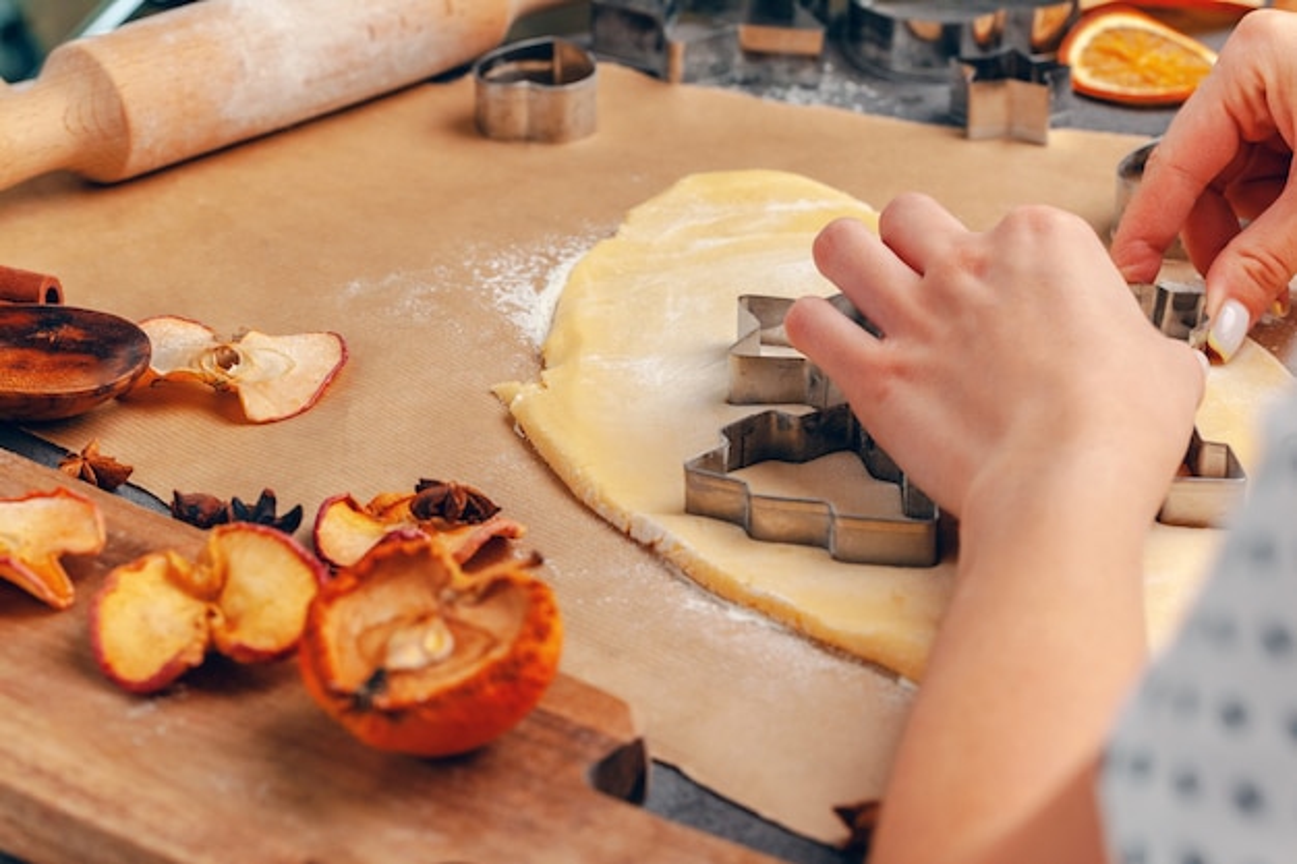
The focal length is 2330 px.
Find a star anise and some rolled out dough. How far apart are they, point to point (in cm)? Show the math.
Star anise: pixel (235, 510), depth ≈ 71.5 cm
Rolled out dough: pixel (676, 413), depth ≈ 77.1 cm
Offset across the image ≈ 13.9 cm
Depth offset = 77.1 - 71.5 = 5.6 cm
Total distance = sqrt(offset across the image^2 + depth offset^2) = sqrt(13.9^2 + 5.6^2) = 15.0 cm
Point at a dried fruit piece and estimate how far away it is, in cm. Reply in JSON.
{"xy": [429, 647], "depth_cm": 58.5}
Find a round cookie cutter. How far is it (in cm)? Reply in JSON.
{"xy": [537, 92], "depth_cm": 101.0}
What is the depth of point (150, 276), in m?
0.89
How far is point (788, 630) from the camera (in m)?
0.67
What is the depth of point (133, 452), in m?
0.76
